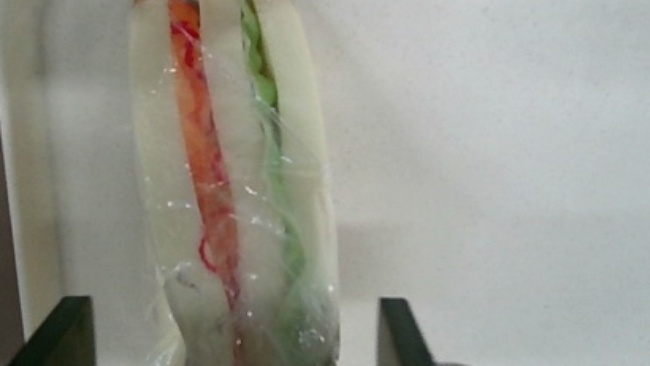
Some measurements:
[request] the tray at 535,144 relative to the jaws, all three axes please
Answer in a sentence.
[reply] In the end effector's own frame, reaching the tray at 535,144 takes a move of 9.6 centimetres right, 3.7 centimetres up and 4.7 centimetres forward.
[request] Please find the distance between the sandwich at 237,240 and the gripper's fingertips. Answer in a sentence.
[reply] The distance separating the sandwich at 237,240 from the fingertips is 4.1 centimetres.
